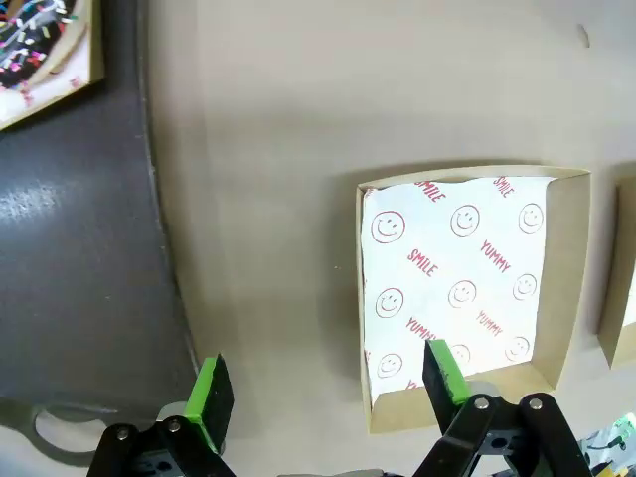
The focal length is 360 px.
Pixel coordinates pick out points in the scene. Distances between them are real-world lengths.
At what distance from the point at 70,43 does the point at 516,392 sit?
0.322 metres

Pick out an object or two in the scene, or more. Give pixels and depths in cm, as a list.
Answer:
- dark grey tray (80,279): 18.4 cm
- empty box (566,269): 17.9 cm

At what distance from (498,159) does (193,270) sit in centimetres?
17.9

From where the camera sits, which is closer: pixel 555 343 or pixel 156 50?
pixel 156 50

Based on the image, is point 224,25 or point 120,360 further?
point 120,360

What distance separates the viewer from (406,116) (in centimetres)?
17.1

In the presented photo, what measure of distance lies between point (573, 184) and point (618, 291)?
0.098 m

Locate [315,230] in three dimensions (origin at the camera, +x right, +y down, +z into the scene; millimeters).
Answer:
(-1, -7, 185)

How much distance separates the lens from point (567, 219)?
17.5cm

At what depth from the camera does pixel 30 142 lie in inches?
6.32

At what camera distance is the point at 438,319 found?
20.2 centimetres

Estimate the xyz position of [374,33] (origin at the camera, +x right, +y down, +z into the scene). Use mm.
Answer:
(29, -106, 159)

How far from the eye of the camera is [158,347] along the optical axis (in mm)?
197

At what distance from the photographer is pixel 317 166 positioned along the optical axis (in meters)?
0.177

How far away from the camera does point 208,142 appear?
0.171m

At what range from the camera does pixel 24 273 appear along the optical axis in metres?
0.182

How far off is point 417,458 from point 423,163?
217 mm
